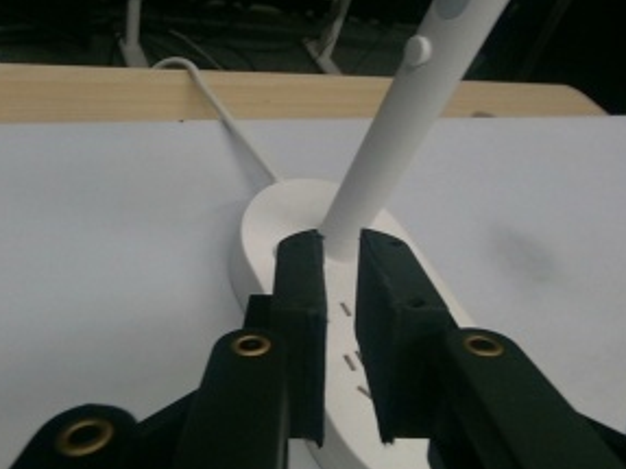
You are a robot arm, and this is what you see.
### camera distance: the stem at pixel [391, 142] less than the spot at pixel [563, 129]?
yes

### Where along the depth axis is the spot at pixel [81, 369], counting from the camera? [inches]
7.8 in

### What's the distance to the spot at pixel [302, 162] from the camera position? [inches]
13.2 in

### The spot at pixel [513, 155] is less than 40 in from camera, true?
yes

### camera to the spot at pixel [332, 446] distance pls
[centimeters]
18.7 cm

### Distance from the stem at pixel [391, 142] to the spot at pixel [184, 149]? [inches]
6.4 in

